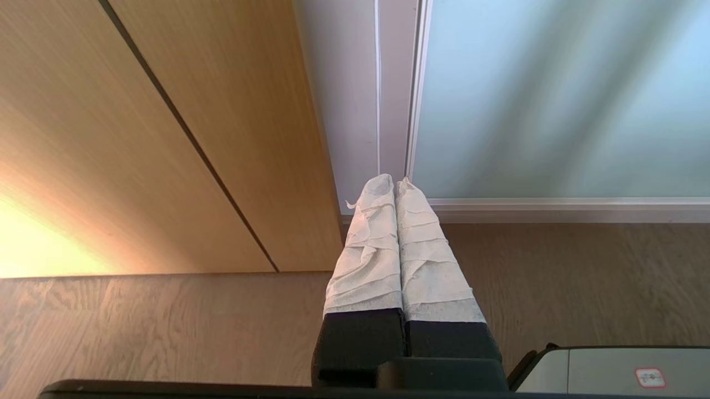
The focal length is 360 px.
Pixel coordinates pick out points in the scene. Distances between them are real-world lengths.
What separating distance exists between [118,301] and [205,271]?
0.752ft

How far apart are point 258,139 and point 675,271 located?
0.946 meters

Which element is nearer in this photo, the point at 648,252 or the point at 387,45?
the point at 387,45

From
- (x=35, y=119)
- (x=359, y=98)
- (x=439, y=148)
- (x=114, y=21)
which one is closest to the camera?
(x=114, y=21)

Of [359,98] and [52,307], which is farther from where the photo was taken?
[52,307]

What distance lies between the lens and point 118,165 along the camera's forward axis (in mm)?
474

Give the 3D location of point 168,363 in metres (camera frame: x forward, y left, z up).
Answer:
(0.758, 0.396, -0.336)

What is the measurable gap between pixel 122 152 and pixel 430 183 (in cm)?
56.5

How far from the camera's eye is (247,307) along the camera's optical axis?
811 mm

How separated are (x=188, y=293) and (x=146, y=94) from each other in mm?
584

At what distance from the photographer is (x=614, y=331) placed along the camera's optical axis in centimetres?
74.4

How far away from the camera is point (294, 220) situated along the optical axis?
617mm

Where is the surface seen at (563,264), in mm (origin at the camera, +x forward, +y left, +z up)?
(826, -481, -136)

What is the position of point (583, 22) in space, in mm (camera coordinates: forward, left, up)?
(470, -300, 241)

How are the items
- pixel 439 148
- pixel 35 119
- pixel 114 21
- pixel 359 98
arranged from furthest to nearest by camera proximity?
pixel 439 148 → pixel 359 98 → pixel 35 119 → pixel 114 21

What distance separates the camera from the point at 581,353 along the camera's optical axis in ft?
1.579

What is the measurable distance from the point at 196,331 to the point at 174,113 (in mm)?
567

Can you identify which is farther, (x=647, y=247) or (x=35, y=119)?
(x=647, y=247)

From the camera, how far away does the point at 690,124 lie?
614 mm

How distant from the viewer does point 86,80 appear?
35.7cm

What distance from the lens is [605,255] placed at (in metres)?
0.833

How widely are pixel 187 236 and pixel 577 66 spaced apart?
699mm

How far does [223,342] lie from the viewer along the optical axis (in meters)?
0.775
